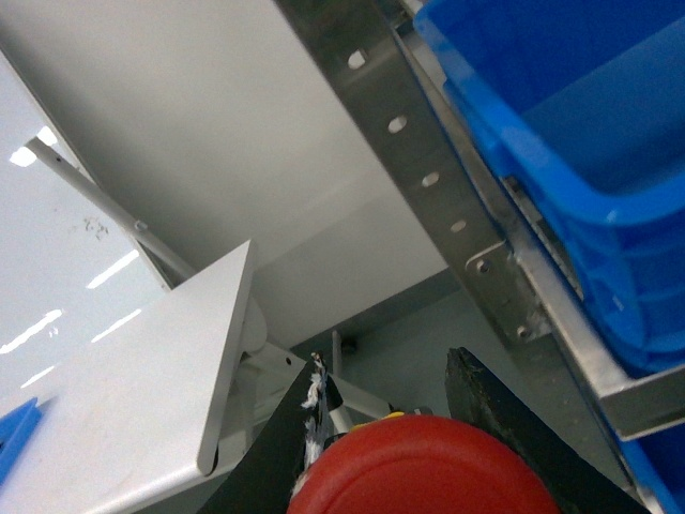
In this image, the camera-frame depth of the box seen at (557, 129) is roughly 43.4 cm.
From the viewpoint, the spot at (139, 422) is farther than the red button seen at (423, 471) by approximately 59.1 cm.
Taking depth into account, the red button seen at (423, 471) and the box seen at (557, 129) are 45.5 cm apart.
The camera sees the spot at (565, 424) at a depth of 52.2 cm.
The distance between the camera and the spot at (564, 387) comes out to 47.4 cm.
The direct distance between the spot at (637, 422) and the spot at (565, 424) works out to 24.7 cm.
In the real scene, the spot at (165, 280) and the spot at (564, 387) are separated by 82.3 cm, point to point.
